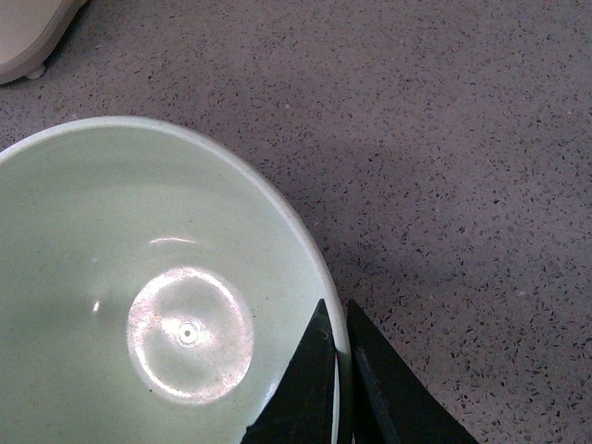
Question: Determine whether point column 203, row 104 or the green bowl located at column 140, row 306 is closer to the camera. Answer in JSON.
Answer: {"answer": "green bowl located at column 140, row 306"}

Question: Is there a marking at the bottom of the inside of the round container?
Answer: Yes, there is a shiny circle with a small ringed dot at its centre.

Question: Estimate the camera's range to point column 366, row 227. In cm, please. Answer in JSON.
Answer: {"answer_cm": 18.9}

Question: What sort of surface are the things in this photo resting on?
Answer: They are resting on a flat, grey surface that looks like a countertop.

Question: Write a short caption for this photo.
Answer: A dark gripper reaches the rim of an empty, pale green bowl.

